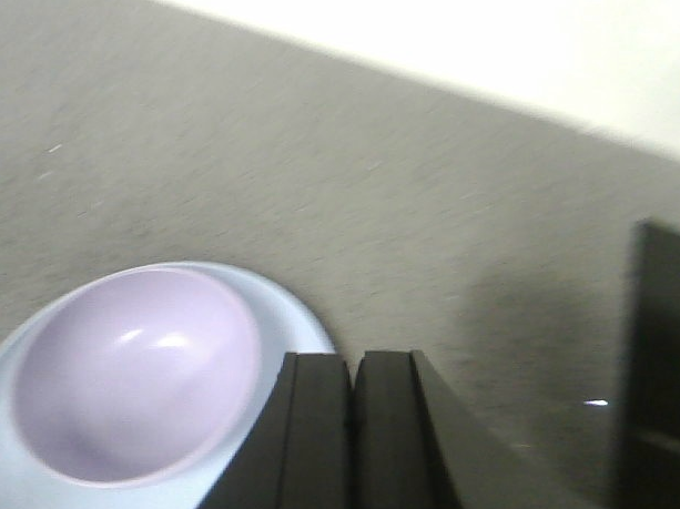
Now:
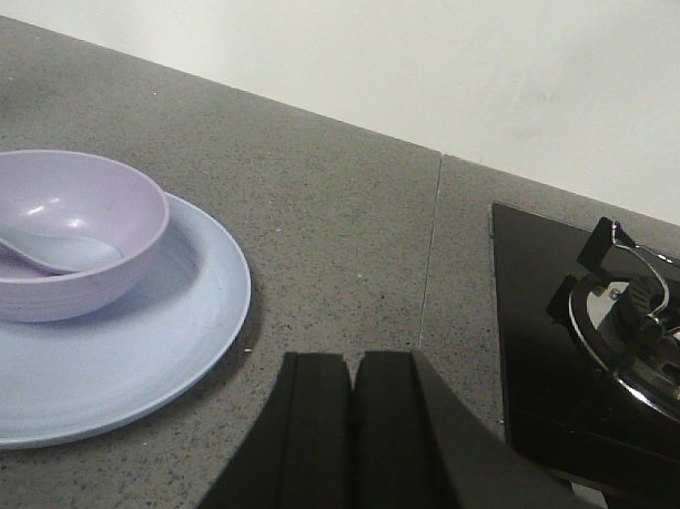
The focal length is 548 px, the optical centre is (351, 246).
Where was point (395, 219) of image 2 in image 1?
[508, 262]
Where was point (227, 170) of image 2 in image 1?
[325, 206]
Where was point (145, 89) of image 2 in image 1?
[239, 84]
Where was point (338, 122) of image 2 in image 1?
[450, 103]
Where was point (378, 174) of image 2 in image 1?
[493, 188]
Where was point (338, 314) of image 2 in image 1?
hidden
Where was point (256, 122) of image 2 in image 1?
[357, 120]
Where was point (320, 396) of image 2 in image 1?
on the gripper
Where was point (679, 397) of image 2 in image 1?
out of view
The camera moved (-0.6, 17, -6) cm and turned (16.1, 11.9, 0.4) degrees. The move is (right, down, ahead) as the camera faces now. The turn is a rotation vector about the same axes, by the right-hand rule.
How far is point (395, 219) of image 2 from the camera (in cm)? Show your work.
In image 1: (508, 262)
Lens distortion: small
Without the rotation = (508, 262) rotated by (-16.1, -11.9, -0.4) degrees = (395, 418)
Shift in y = 418 - 219 = 199 px
Pixels from centre = 418 - 246 = 172 px
Depth = (focal length × move down - pixels from centre × move ahead) / shift = (548 × 17 - 172 × (-6)) / 199 = (9316 - (-1032)) / 199 = 10348 / 199 = 52.0 cm
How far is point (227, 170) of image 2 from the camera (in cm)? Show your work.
In image 1: (325, 206)
Lens distortion: small
Without the rotation = (325, 206) rotated by (-16.1, -11.9, -0.4) degrees = (206, 364)
Shift in y = 364 - 170 = 194 px
Pixels from centre = 364 - 246 = 118 px
Depth = (focal length × move down - pixels from centre × move ahead) / shift = (548 × 17 - 118 × (-6)) / 194 = (9316 - (-708)) / 194 = 10024 / 194 = 51.7 cm
